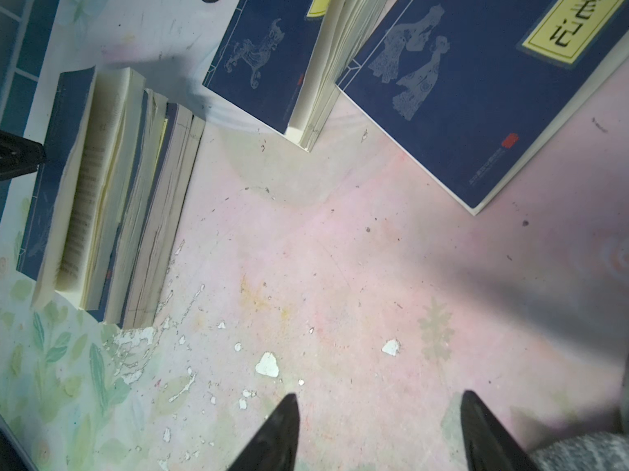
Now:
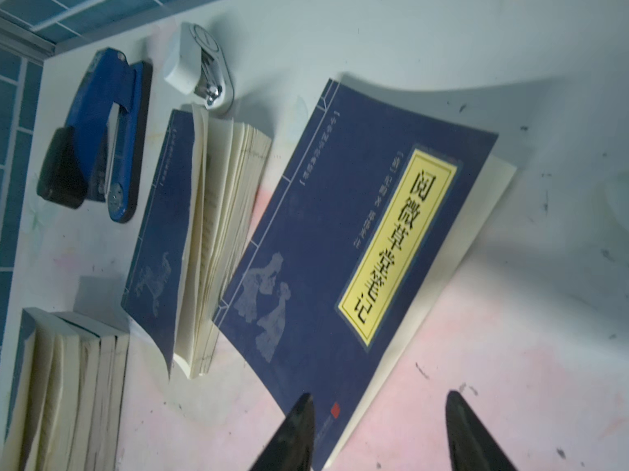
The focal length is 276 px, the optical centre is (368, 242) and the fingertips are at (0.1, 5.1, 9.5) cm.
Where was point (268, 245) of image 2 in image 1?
out of view
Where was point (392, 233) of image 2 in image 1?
out of view
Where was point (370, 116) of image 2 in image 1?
out of view
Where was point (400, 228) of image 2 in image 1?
out of view
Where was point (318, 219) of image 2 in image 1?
out of view
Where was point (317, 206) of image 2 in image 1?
out of view
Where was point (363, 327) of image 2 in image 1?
[564, 49]
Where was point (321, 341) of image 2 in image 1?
[488, 86]
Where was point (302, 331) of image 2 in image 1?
[462, 82]
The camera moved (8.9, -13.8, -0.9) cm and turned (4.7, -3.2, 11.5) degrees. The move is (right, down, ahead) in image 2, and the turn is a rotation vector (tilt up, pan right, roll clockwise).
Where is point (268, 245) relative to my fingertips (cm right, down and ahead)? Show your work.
In image 1: out of view, so can't triangulate
Estimated depth: about 19.5 cm
Right of the camera = (x - centre x) * depth / focal length = (268 - 368) * 19.5 / 276 = -7.1 cm
Down from the camera = (y - centre y) * depth / focal length = (245 - 242) * 19.5 / 276 = 0.2 cm
Offset = (right, down, depth) - fingertips = (-7.1, 0.2, 19.5) - (0.1, 5.1, 9.5) = (-7.2, -4.9, 10.0) cm
Between the fingers? no
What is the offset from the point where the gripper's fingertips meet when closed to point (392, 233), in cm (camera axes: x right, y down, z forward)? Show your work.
In image 1: out of view, so can't triangulate
Estimated depth: about 14.8 cm
Right of the camera = (x - centre x) * depth / focal length = (392 - 368) * 14.8 / 276 = 1.3 cm
Down from the camera = (y - centre y) * depth / focal length = (233 - 242) * 14.8 / 276 = -0.5 cm
Offset = (right, down, depth) - fingertips = (1.3, -0.5, 14.8) - (0.1, 5.1, 9.5) = (1.2, -5.6, 5.3) cm
Between the fingers? no
